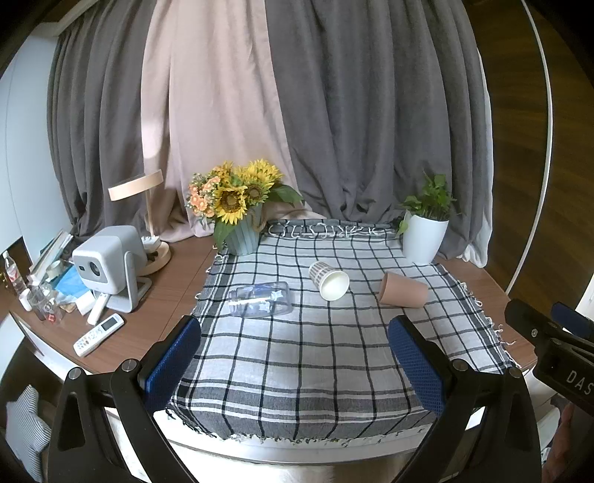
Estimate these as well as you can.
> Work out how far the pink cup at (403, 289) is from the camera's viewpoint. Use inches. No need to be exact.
18 in
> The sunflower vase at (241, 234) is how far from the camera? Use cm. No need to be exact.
64 cm
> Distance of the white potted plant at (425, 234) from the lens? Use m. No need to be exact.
0.57 m
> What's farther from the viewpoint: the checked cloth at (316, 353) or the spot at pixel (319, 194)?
the spot at pixel (319, 194)
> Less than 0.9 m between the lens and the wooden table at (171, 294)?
yep
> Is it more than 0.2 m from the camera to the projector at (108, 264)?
yep
